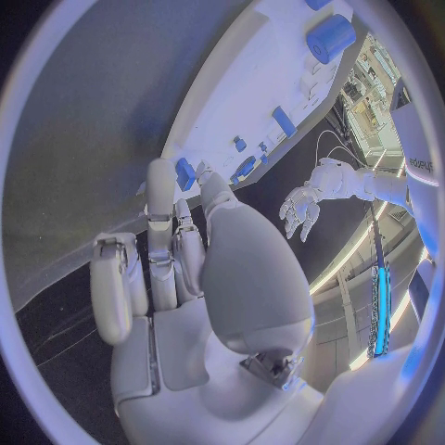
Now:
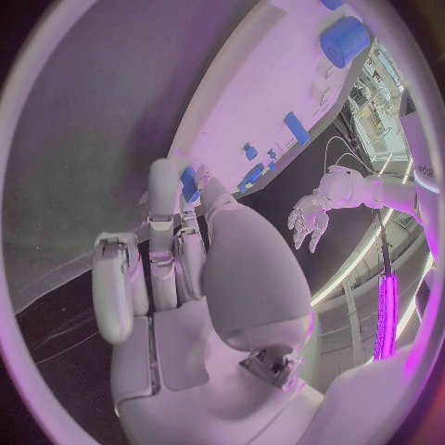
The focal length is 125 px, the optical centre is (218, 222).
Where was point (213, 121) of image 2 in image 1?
[204, 117]
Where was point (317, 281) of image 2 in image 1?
[312, 272]
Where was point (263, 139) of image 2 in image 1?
[253, 132]
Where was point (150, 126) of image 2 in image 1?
[148, 121]
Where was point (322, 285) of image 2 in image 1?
[316, 276]
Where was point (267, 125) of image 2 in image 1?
[256, 119]
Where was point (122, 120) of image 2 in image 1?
[124, 116]
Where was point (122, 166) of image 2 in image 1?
[122, 158]
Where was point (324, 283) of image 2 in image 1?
[318, 274]
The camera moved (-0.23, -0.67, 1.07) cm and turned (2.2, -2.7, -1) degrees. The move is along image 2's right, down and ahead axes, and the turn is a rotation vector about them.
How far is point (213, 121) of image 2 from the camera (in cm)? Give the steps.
Match in image 1: (204, 117)
Lens distortion: too large to triangulate
Depth ≈ 7.6 cm
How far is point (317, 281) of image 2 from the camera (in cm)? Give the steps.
Match in image 1: (312, 272)
Lens distortion: too large to triangulate
Depth ≈ 98.7 cm
